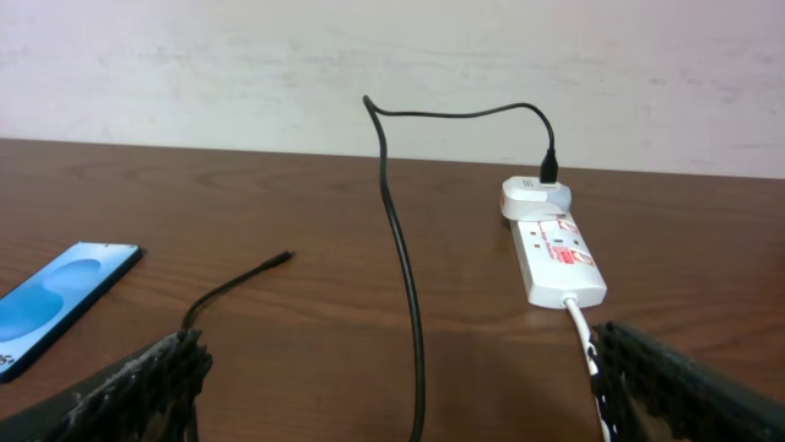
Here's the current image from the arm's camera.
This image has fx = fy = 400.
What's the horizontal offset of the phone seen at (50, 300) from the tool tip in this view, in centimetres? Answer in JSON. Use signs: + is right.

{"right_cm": -28.8}

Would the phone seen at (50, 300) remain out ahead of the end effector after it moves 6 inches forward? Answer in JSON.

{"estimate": true}

